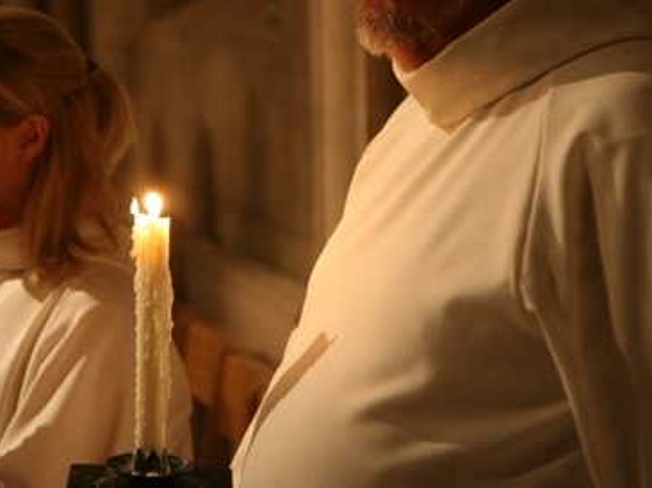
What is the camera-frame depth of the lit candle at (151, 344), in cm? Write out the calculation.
Edge pixels: (153, 191), (156, 464)
Real size parallel to the image plane ~ 32.8 cm
Size in pixels = sqrt((156 - 153)**2 + (464 - 191)**2) = 273 px
Focal length ~ 2100 px
Distance from the camera = focal length * real size / size in pixels = 2100 * 32.8 / 273 = 252.3 cm
